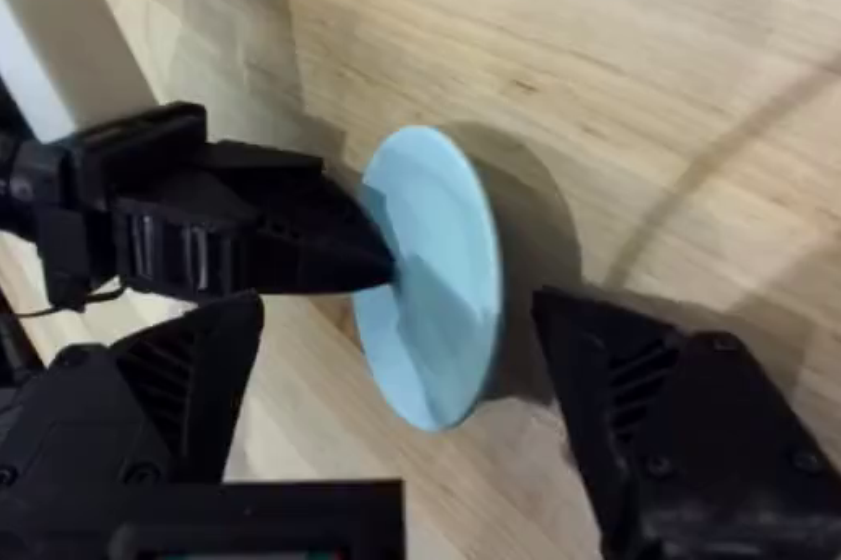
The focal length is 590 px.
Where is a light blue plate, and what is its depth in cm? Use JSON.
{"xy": [431, 315], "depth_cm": 22.4}
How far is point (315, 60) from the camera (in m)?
0.283
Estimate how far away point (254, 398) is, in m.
0.370
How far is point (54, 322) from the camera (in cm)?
63.0
